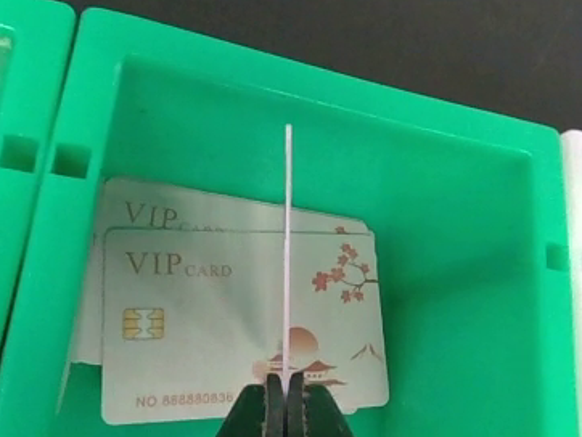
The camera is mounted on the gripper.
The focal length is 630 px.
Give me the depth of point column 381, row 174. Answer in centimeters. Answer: approximately 17.5 cm
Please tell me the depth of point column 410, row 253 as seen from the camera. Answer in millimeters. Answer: approximately 205 mm
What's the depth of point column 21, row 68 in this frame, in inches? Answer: approximately 4.8 in
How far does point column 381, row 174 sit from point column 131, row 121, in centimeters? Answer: approximately 6.9 cm
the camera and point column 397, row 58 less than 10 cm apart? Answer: no
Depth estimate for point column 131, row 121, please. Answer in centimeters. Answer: approximately 15.6 cm
